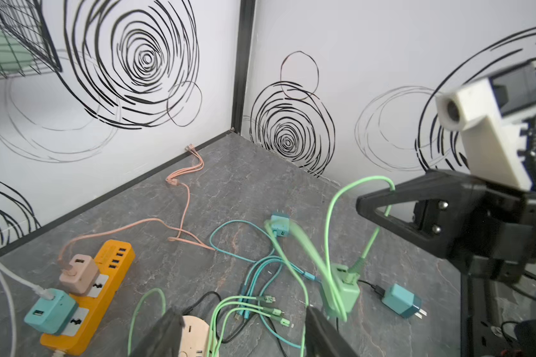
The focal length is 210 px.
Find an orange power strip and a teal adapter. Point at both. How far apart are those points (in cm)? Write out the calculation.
Orange power strip: at (115, 257), depth: about 37.3 cm
Teal adapter: at (49, 315), depth: about 26.5 cm
Offset across the image: about 4.2 cm
Depth offset = 37.3 - 26.5 = 10.8 cm
Straight-line distance = sqrt(offset across the image^2 + depth offset^2) = sqrt(4.2^2 + 10.8^2) = 11.6 cm
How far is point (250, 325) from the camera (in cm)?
35.1
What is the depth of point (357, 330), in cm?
36.4
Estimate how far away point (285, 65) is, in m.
0.616
